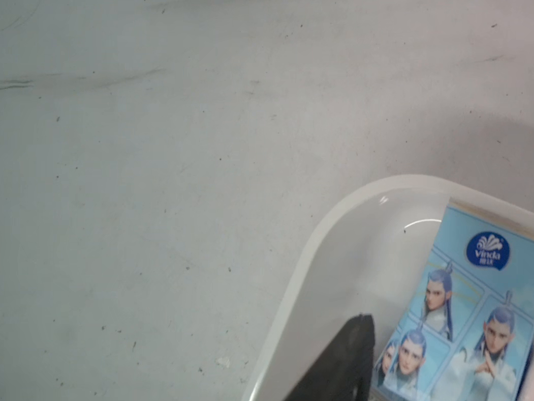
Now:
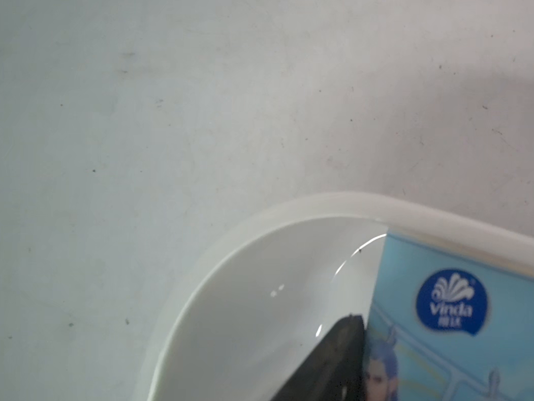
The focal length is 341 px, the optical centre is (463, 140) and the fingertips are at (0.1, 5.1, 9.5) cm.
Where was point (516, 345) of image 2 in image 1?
[523, 277]
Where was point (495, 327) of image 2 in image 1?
[512, 266]
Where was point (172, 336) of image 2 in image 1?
[309, 263]
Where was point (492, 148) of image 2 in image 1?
[502, 170]
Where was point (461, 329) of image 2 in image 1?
[492, 266]
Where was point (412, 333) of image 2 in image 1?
[463, 266]
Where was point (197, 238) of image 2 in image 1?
[288, 214]
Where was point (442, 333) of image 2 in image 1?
[481, 267]
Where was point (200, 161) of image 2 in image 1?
[297, 159]
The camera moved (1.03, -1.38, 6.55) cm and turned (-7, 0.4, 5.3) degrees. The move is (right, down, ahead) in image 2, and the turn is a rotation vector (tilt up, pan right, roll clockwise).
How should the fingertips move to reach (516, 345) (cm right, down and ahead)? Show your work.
Match in image 1: (523, 277)
Lens distortion: small
With the camera's turn undone = (523, 277) rotated by (7, -0.4, -5.3) degrees = (528, 225)
Parallax in y = 225 - 345 = -120 px
Pixels from centre = 225 - 140 = 85 px
Depth = (focal length × move down - pixels from centre × move ahead) / parallax = (341 × (-1.38) - 85 × 6.55) / (-120) = (-470.58 - 556.75) / (-120) = -1027.33 / (-120) = 8.6 cm
Right of the camera ≈ 1.3 cm
Down from the camera ≈ 4.8 cm
Offset = (right, down, depth) - fingertips = (1.3, 4.8, 8.6) - (0.1, 5.1, 9.5) = (1.2, -0.3, -0.9) cm
Would closing now pinch that exact spot? yes
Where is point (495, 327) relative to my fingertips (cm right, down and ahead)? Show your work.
Match in image 1: (512, 266)
Lens distortion: small
With the camera's turn undone = (512, 266) rotated by (7, -0.4, -5.3) degrees = (517, 216)
Parallax in y = 216 - 327 = -111 px
Pixels from centre = 216 - 140 = 76 px
Depth = (focal length × move down - pixels from centre × move ahead) / parallax = (341 × (-1.38) - 76 × 6.55) / (-111) = (-470.58 - 497.8) / (-111) = -968.38 / (-111) = 8.7 cm
Right of the camera ≈ 0.8 cm
Down from the camera ≈ 4.4 cm
Offset = (right, down, depth) - fingertips = (0.8, 4.4, 8.7) - (0.1, 5.1, 9.5) = (0.7, -0.7, -0.8) cm
Would closing now pinch that exact spot? yes
